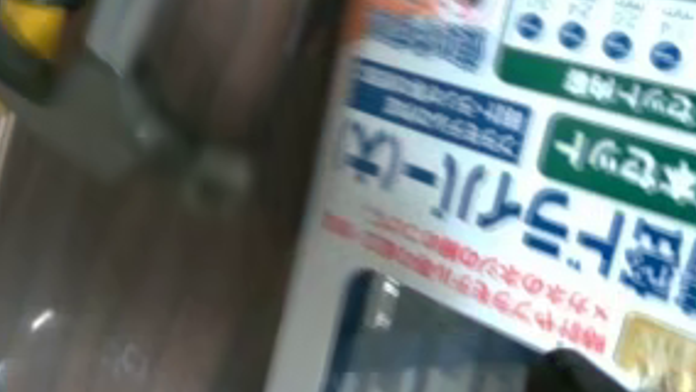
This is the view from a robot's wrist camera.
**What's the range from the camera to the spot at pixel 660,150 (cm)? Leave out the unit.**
10.5

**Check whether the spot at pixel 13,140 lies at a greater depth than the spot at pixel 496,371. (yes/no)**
yes

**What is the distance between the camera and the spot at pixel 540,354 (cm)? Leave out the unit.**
11.6

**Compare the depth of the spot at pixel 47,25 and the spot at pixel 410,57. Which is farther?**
spot at pixel 47,25

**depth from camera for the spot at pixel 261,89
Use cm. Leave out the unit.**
16.3

